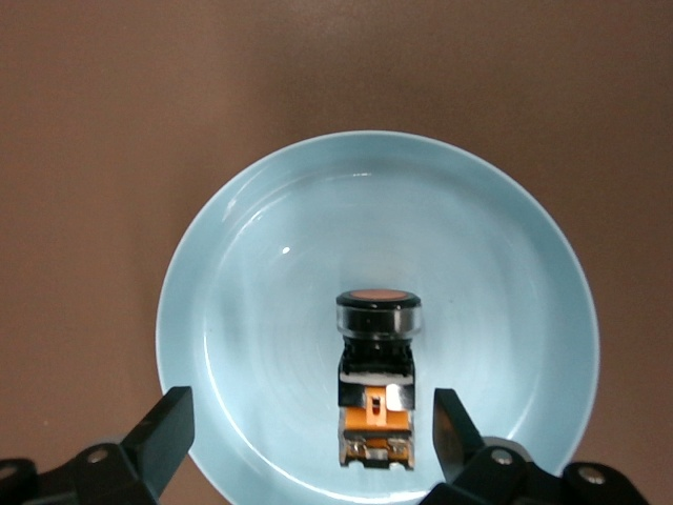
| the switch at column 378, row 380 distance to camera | 15.6cm. |
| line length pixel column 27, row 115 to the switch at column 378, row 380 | 21.1cm. |
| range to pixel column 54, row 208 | 20.4cm. |
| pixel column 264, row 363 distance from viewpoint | 19.2cm. |
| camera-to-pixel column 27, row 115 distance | 20.1cm. |
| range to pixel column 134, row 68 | 19.2cm. |
